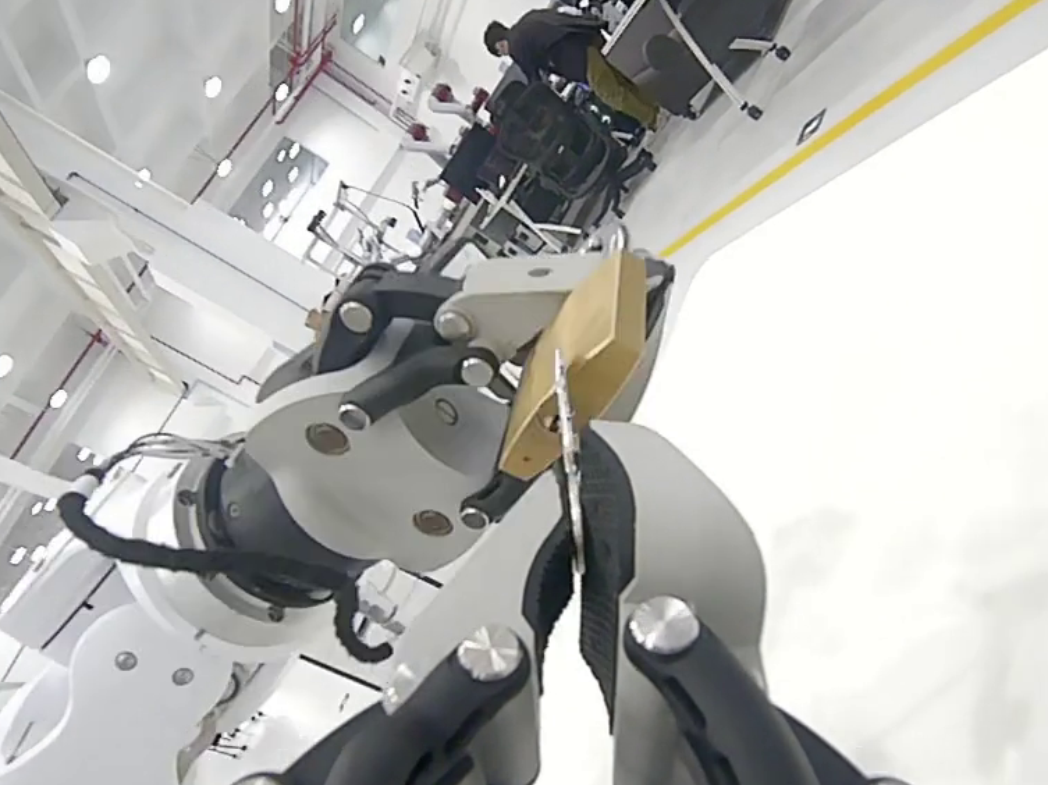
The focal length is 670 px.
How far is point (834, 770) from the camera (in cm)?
7.5
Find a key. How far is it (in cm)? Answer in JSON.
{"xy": [567, 436], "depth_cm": 11.7}
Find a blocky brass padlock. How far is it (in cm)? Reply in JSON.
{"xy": [590, 347], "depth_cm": 12.9}
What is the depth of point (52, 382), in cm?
541.9
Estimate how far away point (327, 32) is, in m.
5.766
